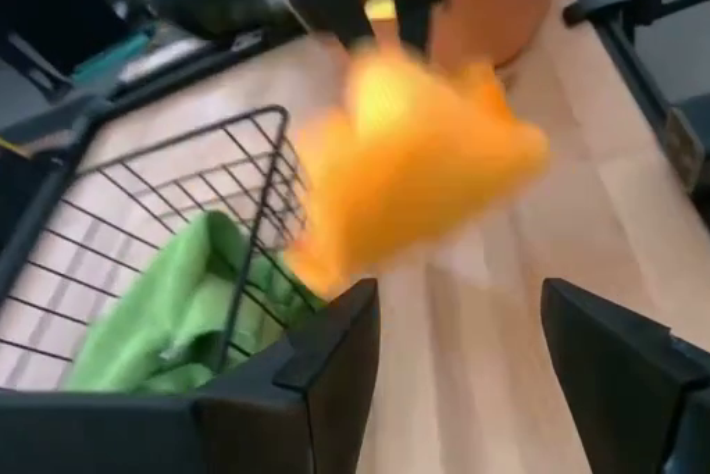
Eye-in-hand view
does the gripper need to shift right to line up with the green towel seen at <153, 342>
no

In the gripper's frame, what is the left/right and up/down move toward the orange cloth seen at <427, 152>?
left by 0.8 cm, up by 2.3 cm

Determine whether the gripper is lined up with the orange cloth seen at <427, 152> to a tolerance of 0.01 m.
no

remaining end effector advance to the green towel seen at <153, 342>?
around 13.9 cm

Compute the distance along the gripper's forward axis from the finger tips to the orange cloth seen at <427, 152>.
around 8.3 cm

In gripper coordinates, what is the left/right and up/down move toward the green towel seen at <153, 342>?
left by 17.6 cm, down by 10.5 cm

